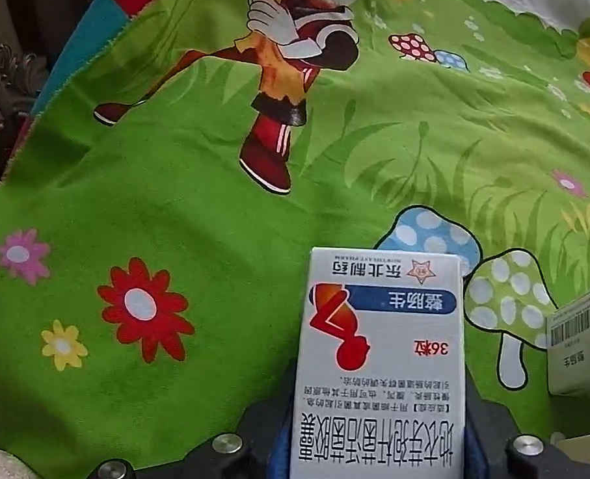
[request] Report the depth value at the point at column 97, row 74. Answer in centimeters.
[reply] Estimated at 16.0 cm.
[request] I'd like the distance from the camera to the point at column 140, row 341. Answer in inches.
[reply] Depth: 4.8 in.
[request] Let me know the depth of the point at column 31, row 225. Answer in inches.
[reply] Depth: 4.9 in.
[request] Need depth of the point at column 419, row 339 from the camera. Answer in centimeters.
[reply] 9.0 cm from the camera.
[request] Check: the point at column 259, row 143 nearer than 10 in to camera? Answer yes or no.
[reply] Yes.
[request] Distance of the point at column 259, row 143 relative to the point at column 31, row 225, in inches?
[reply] Around 4.0 in.
